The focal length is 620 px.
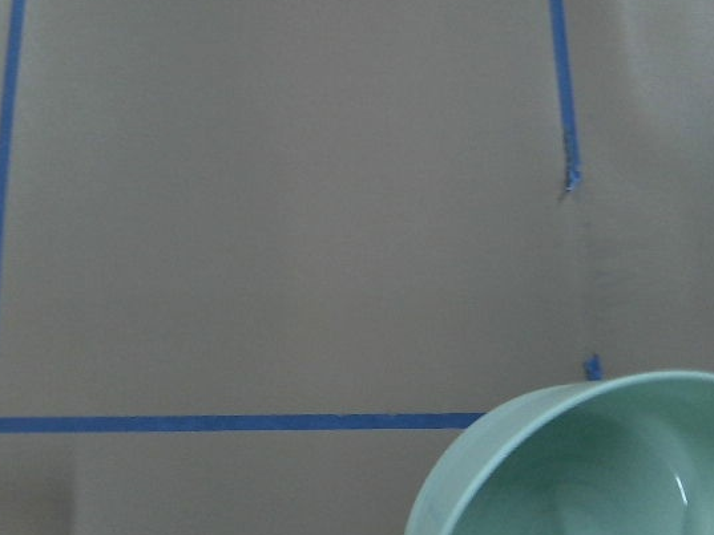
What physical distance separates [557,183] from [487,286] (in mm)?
88

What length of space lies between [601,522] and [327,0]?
15.52 inches

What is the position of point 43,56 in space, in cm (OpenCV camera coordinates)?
(-23.1, -15.6, 45.7)

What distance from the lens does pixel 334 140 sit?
43.9cm

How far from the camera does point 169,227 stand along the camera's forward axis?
42.9cm

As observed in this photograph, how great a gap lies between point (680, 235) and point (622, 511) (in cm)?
26.9

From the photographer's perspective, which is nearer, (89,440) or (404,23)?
(89,440)

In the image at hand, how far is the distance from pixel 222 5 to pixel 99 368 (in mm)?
276

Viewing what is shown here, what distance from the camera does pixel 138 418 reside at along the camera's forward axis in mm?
405

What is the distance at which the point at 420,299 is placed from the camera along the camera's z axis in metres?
0.41

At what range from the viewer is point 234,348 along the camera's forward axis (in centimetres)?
41.2

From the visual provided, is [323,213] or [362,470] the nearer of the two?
[362,470]

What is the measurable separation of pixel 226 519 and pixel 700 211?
37.6cm

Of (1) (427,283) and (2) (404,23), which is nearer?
(1) (427,283)

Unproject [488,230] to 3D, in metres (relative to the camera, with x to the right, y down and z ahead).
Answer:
(0.090, -0.026, 0.424)

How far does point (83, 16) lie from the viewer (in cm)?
46.2

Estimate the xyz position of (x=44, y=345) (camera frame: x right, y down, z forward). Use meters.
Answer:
(-0.209, 0.053, 0.415)

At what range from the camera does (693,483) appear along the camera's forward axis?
20.3 centimetres

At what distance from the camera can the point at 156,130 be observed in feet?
1.46

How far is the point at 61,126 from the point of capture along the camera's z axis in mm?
446

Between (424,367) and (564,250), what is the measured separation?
124mm
